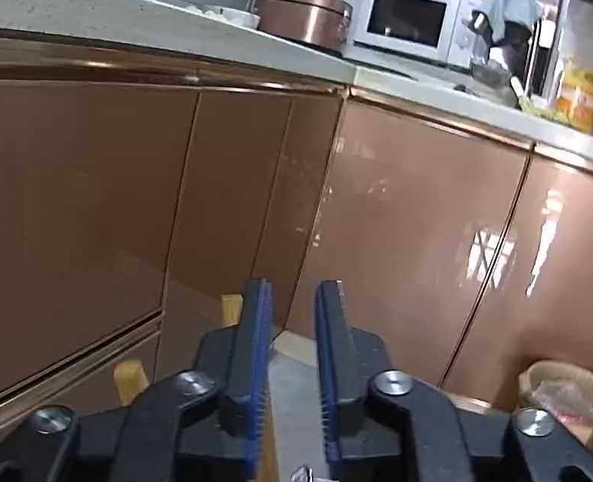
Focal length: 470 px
[request] How much distance separates the camera from the surface at (591, 382)? [m]
[reply] Approx. 0.915 metres
[request] depth check: the surface at (235, 442) beyond the surface at (22, 319)?
[reply] No
[request] What's the camera's distance to the surface at (381, 267)? [m]
[reply] Approx. 1.110 metres
[request] What's the range from the camera to the surface at (254, 196)? [m]
[reply] Approx. 0.765 metres
[request] i need the depth for the surface at (69, 254)
[m]
[reply] Approx. 0.410 metres
